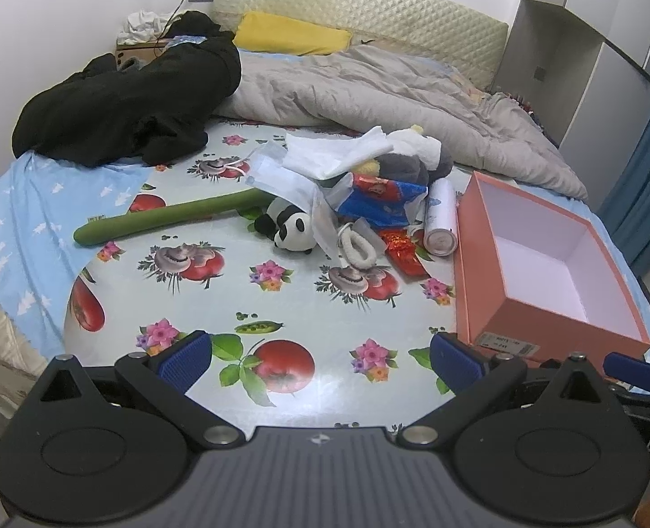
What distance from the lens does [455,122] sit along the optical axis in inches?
32.05

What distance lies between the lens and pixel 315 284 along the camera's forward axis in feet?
1.510

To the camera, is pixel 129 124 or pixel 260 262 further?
pixel 129 124

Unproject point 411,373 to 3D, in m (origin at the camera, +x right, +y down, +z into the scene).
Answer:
(0.103, 0.131, 0.380)

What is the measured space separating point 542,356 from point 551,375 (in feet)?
1.233

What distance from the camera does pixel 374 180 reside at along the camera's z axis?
0.494 metres

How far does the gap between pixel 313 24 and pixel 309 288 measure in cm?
181.4

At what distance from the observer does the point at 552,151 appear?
1.046 meters

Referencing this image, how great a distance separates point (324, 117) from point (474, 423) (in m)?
0.840

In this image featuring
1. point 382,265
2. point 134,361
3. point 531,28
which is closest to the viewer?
point 134,361

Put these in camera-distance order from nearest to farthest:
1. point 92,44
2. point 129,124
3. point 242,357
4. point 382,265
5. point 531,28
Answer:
point 242,357 → point 382,265 → point 129,124 → point 92,44 → point 531,28

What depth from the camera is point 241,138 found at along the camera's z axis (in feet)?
2.376

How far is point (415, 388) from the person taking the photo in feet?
1.204

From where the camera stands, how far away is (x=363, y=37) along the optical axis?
1655mm

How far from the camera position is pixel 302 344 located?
1.270 feet

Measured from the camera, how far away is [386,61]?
1.093m

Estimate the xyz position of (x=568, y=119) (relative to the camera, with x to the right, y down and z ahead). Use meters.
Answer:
(1.498, -0.878, 1.528)

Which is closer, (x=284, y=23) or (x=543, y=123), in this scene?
(x=284, y=23)

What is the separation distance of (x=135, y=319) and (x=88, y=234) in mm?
174

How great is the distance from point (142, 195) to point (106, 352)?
31.3cm

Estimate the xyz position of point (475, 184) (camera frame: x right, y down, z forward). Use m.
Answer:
(0.267, -0.141, 0.548)

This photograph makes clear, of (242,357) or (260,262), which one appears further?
(260,262)

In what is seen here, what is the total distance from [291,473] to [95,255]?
46.2cm
